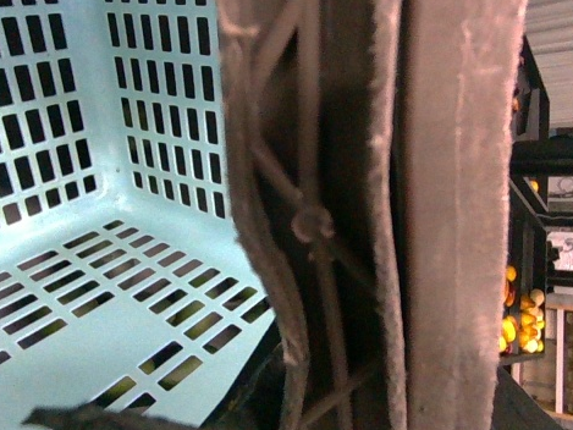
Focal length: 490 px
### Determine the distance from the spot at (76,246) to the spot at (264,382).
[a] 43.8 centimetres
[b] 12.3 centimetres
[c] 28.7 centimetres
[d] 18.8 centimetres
c

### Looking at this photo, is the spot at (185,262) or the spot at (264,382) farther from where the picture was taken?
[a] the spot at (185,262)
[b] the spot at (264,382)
a

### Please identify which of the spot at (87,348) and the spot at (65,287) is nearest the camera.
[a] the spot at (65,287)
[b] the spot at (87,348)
b

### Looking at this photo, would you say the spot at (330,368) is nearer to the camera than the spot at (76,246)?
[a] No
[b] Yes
b

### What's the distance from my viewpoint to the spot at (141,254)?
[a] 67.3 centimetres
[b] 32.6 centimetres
b

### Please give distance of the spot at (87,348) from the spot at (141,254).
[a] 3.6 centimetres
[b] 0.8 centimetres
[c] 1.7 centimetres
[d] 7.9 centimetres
d

